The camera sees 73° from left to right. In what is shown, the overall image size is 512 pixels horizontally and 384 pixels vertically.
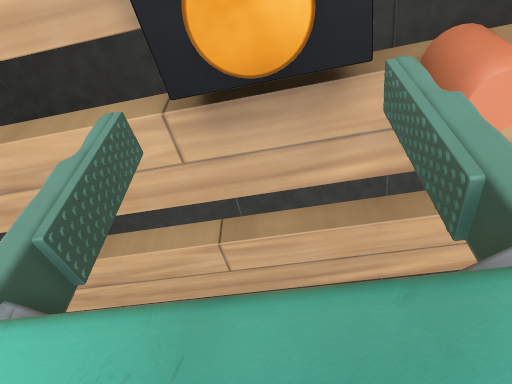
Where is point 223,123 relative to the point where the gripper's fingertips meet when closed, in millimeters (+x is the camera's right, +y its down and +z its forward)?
(-32, -38, 219)

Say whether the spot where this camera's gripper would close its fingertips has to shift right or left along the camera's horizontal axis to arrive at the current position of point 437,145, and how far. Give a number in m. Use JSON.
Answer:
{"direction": "right", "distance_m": 0.049}

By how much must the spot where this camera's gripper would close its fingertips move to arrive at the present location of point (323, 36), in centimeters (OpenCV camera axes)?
(5.2, -8.4, 11.8)

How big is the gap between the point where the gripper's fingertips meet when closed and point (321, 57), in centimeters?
15.6

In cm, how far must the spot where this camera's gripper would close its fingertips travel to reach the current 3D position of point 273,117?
21.9

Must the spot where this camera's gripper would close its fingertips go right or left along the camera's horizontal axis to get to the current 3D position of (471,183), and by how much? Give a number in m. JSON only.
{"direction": "right", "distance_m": 0.049}

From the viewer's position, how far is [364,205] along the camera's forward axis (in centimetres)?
48.6

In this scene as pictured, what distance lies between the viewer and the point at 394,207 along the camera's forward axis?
1.550ft

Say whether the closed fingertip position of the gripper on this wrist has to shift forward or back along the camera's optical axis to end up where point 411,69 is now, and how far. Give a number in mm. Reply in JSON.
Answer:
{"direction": "back", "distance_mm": 26}

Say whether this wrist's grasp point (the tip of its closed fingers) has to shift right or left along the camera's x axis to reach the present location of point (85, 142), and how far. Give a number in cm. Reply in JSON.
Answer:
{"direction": "left", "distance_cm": 6.2}

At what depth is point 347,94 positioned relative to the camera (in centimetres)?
33.9

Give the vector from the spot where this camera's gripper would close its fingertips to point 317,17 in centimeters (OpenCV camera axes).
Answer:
(4.6, -9.4, 10.9)

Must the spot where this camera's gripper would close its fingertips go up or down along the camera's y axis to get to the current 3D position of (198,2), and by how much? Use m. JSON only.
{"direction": "up", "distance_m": 0.077}

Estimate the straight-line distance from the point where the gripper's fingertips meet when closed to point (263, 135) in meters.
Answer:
0.23

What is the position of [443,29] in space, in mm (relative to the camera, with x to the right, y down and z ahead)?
(528, -457, 973)

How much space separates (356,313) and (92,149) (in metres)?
0.11

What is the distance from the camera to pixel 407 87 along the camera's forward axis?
109 millimetres

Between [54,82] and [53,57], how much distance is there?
83 millimetres

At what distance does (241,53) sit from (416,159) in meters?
0.15

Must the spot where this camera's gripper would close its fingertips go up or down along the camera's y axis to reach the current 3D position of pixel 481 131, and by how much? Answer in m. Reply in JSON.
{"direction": "down", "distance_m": 0.018}
